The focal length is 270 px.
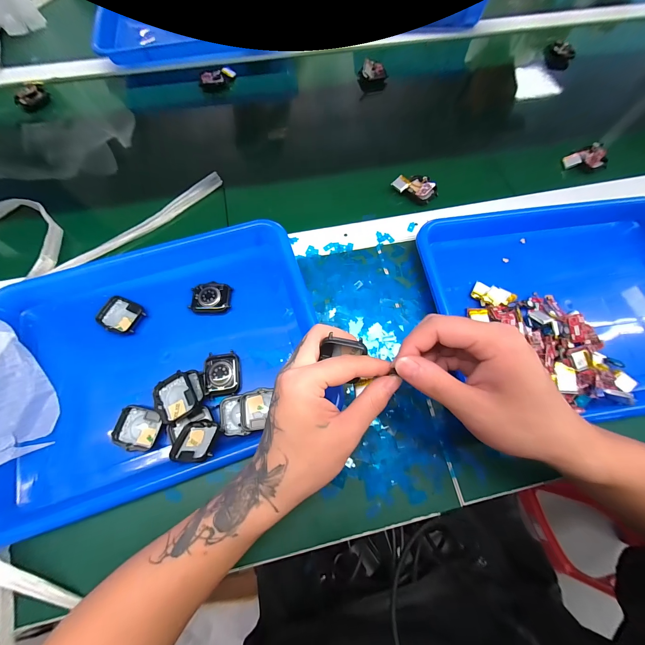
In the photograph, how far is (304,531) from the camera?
253mm

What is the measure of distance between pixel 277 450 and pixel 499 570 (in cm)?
36.4

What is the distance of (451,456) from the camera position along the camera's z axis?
0.917 feet

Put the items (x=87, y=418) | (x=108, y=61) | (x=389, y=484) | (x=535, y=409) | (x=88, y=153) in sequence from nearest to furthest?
(x=535, y=409)
(x=389, y=484)
(x=87, y=418)
(x=108, y=61)
(x=88, y=153)

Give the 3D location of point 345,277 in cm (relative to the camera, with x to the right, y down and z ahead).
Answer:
(2.9, -5.6, 34.4)

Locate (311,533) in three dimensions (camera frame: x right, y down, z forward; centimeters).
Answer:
(-1.0, 19.5, 25.3)

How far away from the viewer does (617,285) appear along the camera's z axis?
1.292ft

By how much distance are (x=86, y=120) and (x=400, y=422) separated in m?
0.916

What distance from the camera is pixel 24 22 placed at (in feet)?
1.572

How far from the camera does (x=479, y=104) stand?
984 millimetres

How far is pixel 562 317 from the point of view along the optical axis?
0.989 feet

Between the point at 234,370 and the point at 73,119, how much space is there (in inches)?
29.76

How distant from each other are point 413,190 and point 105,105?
2.557 ft

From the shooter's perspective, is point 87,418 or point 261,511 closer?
point 261,511

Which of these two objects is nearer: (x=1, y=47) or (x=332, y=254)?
(x=332, y=254)

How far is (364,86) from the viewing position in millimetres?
488

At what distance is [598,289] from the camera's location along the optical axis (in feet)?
1.366

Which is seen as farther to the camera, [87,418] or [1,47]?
[1,47]

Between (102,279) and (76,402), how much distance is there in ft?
0.522

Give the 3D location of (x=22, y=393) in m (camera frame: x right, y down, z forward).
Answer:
(-0.292, 0.070, 0.267)

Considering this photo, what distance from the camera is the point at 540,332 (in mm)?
296

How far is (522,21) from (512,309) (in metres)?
0.633

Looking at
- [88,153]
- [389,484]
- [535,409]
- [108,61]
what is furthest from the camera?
[88,153]
